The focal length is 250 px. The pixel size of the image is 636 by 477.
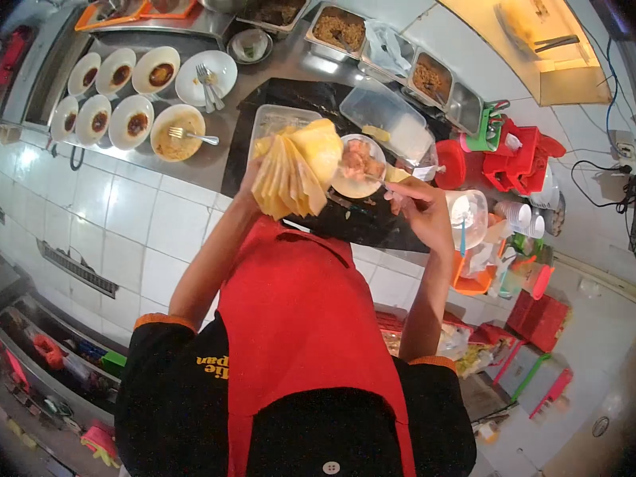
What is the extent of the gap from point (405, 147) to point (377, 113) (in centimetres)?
12.7

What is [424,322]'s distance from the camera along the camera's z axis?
42.4cm

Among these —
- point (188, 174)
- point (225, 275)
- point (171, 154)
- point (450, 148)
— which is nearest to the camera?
point (225, 275)

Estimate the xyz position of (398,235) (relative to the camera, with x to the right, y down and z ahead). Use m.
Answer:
(0.261, -0.009, 0.772)

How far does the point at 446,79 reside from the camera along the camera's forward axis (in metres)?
0.576

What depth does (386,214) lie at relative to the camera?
2.404 ft

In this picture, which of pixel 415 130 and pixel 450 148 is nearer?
pixel 415 130

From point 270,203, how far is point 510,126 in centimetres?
85.2

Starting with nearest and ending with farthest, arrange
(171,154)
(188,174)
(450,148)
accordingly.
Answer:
(171,154), (188,174), (450,148)

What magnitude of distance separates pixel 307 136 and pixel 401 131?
1.359 feet

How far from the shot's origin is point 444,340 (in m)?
1.690

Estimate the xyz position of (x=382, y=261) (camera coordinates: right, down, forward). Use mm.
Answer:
(440, 156, 1639)

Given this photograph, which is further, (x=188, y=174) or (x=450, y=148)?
(x=450, y=148)

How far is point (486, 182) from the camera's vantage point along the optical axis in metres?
0.799

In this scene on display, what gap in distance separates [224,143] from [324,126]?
363 mm

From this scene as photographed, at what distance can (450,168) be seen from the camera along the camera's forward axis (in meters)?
0.728

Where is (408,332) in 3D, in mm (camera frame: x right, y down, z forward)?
(187, 193, 454)

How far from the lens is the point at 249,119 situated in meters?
0.580

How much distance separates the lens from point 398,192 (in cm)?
38.3

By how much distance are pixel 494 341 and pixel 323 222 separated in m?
2.806

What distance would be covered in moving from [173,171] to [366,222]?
59.1 centimetres

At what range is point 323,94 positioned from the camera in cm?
59.9
